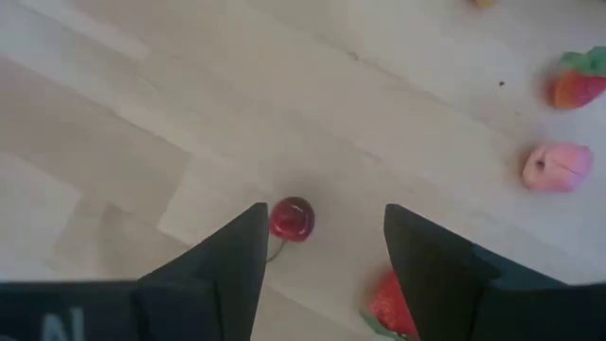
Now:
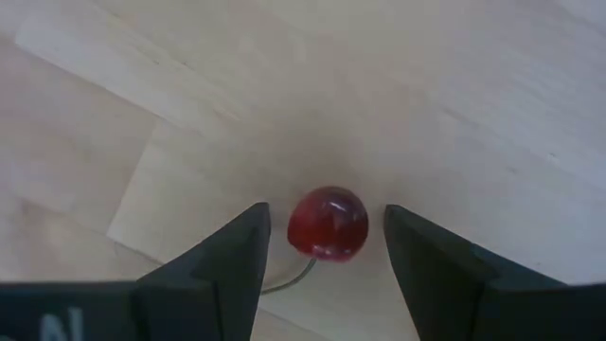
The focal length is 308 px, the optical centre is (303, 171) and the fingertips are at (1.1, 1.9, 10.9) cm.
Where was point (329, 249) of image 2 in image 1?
[293, 231]
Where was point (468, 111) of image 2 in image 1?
[378, 153]
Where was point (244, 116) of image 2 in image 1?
[245, 156]
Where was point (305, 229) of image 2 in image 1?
[279, 222]
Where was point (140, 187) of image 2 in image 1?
[181, 199]
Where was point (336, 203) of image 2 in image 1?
[297, 206]
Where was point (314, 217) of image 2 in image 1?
[283, 214]
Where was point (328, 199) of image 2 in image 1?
[291, 204]
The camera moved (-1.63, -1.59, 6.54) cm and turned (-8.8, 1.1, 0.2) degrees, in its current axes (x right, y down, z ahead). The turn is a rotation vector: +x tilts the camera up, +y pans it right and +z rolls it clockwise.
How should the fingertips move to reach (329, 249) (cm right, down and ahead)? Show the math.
Match in image 1: (293, 231)
Lens distortion: small
With the camera's turn undone = (293, 231) rotated by (8.8, -1.1, -0.2) degrees = (287, 183)
Shift in y = 183 - 249 = -66 px
Pixels from centre = 183 - 171 = 12 px
Depth = (focal length * move down - pixels from centre * move ahead) / shift = (308 * (-1.59) - 12 * 6.54) / (-66) = (-489.72 - 78.48) / (-66) = -568.2 / (-66) = 8.6 cm
Right of the camera = (x - centre x) * depth / focal length = (329 - 303) * 8.6 / 308 = 0.7 cm
Down from the camera = (y - centre y) * depth / focal length = (249 - 171) * 8.6 / 308 = 2.2 cm
Offset = (right, down, depth) - fingertips = (0.7, 2.2, 8.6) - (1.1, 1.9, 10.9) = (-0.4, 0.3, -2.3) cm
Between the fingers? yes
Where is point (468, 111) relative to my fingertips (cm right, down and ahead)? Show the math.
Match in image 1: (378, 153)
Lens distortion: small
With the camera's turn undone = (378, 153) rotated by (8.8, -1.1, -0.2) degrees = (373, 105)
Shift in x = 373 - 468 = -95 px
Pixels from centre = 373 - 303 = 70 px
Depth = (focal length * move right - pixels from centre * move ahead) / shift = (308 * (-1.63) - 70 * 6.54) / (-95) = (-502.04 - 457.8) / (-95) = -959.84 / (-95) = 10.1 cm
Right of the camera = (x - centre x) * depth / focal length = (468 - 303) * 10.1 / 308 = 5.4 cm
Down from the camera = (y - centre y) * depth / focal length = (111 - 171) * 10.1 / 308 = -2.0 cm
Offset = (right, down, depth) - fingertips = (5.4, -2.0, 10.1) - (1.1, 1.9, 10.9) = (4.3, -3.9, -0.8) cm
Between the fingers? no
